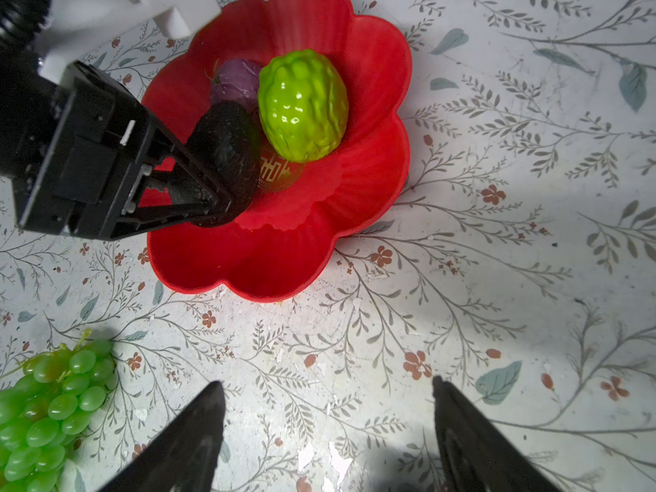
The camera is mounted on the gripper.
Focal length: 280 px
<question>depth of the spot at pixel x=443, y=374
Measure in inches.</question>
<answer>Looks like 7.4 inches.</answer>
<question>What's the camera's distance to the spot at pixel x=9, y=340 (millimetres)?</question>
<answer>Approximately 328 millimetres.</answer>
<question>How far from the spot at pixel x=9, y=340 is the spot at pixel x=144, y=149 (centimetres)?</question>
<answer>Around 36.2 centimetres.</answer>
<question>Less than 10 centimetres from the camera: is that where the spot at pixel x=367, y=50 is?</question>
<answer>no</answer>
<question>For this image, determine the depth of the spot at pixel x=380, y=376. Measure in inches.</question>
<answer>7.8 inches or so.</answer>
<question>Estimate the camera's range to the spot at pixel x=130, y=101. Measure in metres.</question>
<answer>Close to 0.136 metres.</answer>
